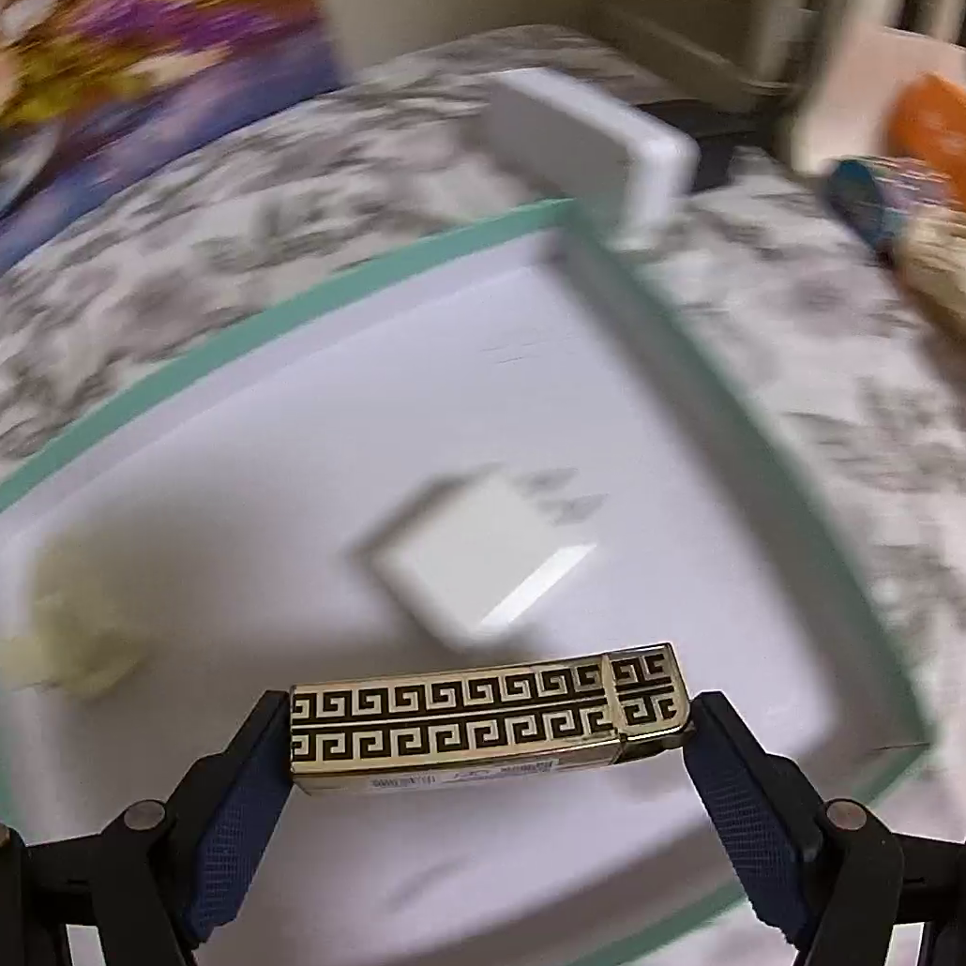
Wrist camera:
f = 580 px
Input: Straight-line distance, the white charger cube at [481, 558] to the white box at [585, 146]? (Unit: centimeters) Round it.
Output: About 19 centimeters
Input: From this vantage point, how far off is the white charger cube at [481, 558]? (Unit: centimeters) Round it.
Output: About 15 centimeters
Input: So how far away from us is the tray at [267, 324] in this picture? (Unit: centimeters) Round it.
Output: About 19 centimeters
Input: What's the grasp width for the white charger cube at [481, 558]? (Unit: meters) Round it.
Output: About 0.04 meters
